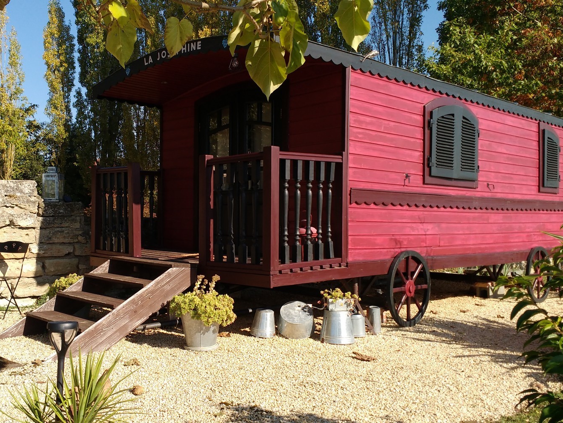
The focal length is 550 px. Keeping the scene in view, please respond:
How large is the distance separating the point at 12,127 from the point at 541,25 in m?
15.5

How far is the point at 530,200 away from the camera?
8.33 metres

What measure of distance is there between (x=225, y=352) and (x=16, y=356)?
1.75m

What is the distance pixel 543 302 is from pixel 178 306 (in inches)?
238

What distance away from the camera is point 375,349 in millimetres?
5106

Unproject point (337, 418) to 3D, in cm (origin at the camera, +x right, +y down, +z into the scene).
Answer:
(34, 126, 332)

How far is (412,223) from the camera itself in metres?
6.34

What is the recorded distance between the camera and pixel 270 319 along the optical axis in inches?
213

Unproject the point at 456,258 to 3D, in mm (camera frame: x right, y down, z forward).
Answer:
(2234, 596, 6973)

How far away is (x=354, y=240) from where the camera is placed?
5.63 meters

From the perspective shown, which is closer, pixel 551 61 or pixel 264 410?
pixel 264 410

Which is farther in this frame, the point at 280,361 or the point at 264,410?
the point at 280,361

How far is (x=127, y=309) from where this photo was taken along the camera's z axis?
4.82 meters

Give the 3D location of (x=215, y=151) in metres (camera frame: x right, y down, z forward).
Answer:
(-0.86, -0.78, 7.09)

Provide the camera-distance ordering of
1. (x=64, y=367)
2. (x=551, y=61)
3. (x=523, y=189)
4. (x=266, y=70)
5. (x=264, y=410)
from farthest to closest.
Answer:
(x=551, y=61)
(x=523, y=189)
(x=64, y=367)
(x=264, y=410)
(x=266, y=70)

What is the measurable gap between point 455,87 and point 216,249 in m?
3.76

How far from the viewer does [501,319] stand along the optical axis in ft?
22.6

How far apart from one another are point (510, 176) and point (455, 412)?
5.27m

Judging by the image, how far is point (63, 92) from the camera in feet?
65.5

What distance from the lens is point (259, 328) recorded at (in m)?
5.38

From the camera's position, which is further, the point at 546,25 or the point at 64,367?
the point at 546,25

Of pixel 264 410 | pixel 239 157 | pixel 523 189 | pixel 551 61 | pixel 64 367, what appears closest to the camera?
pixel 264 410

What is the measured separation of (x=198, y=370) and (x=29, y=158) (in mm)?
16529
